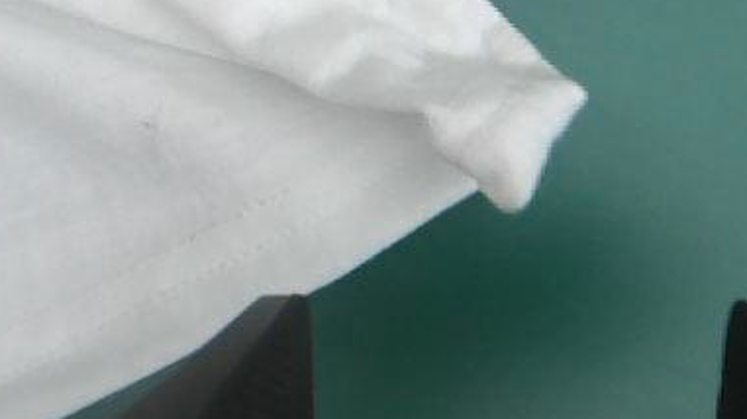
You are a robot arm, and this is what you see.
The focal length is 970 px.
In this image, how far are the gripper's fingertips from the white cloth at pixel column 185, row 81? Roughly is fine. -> 0.09 m
